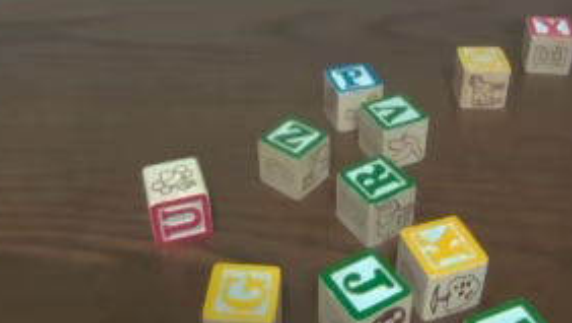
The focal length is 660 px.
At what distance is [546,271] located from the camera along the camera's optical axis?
33.0 centimetres

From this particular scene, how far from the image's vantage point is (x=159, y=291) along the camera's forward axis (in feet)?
1.069

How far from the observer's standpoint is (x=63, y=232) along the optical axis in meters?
0.357

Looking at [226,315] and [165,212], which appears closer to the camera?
[226,315]

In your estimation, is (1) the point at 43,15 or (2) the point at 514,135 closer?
(2) the point at 514,135

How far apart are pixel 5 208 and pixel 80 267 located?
0.229 feet

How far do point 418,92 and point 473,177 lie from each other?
9.2 cm

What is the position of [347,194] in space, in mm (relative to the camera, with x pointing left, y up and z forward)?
(-31, -16, 340)

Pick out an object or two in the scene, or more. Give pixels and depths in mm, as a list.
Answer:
- yellow block (244, 311): 278 mm

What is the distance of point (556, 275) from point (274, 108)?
0.200m

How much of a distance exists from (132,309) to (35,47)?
0.289m

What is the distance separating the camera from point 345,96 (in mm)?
402

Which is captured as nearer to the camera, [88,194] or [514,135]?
[88,194]

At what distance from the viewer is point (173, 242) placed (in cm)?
35.0

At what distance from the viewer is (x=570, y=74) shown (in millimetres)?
465

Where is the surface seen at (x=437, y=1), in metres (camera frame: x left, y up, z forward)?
(-0.130, 0.138, 0.560)

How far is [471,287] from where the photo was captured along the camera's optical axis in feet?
0.998

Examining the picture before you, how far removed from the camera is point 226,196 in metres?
0.378
